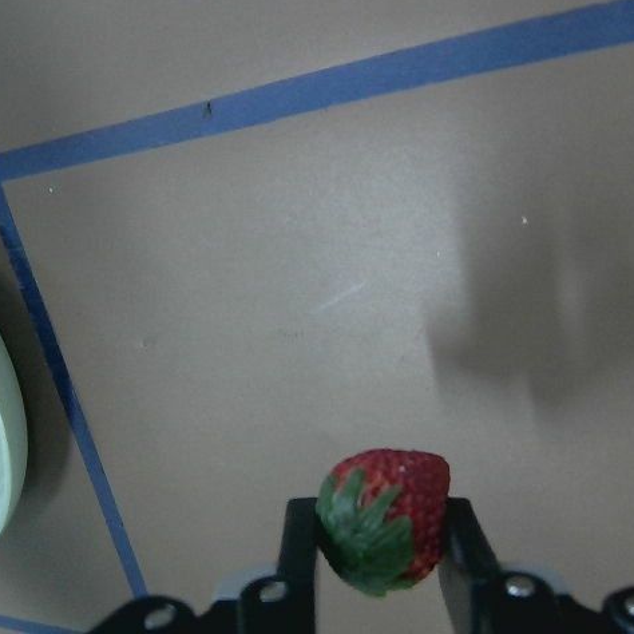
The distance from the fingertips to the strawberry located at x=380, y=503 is 2.9cm.
